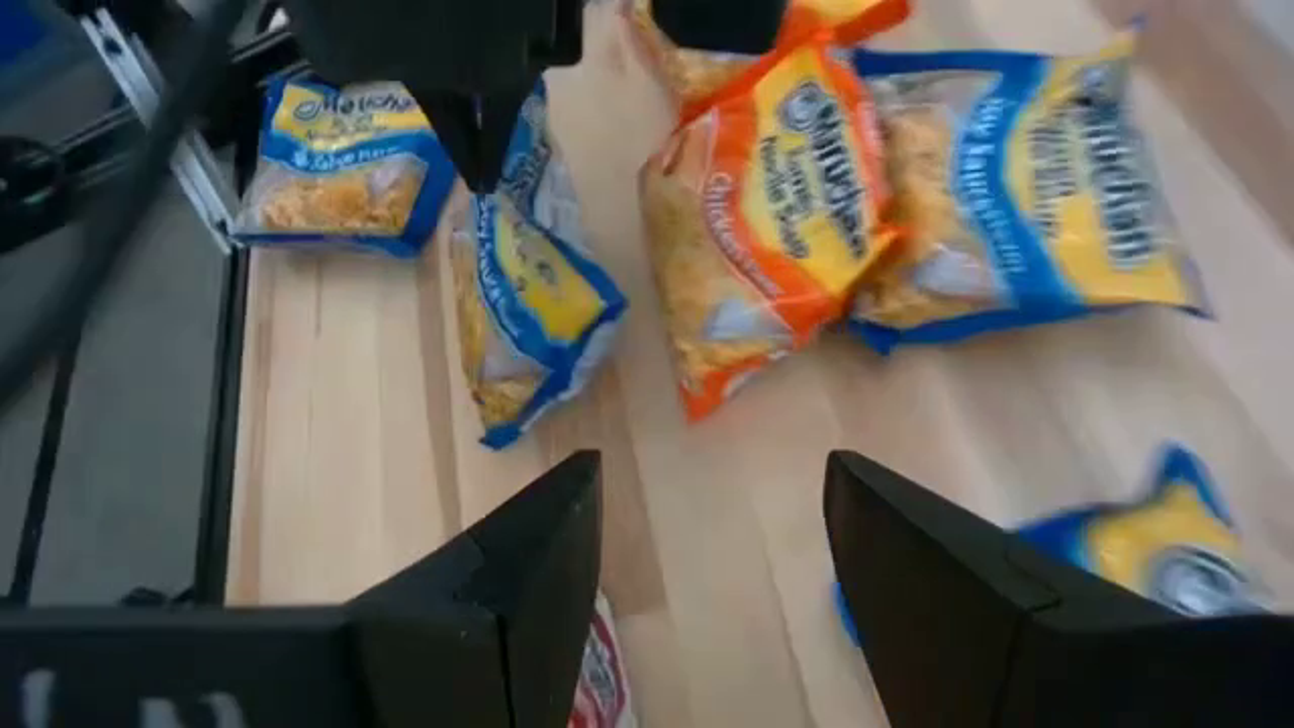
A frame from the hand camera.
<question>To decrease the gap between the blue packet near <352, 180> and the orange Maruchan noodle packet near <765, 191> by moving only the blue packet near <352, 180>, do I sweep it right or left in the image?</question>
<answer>Right</answer>
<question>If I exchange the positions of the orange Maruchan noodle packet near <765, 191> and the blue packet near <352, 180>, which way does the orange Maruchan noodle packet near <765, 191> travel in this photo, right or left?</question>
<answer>Left</answer>
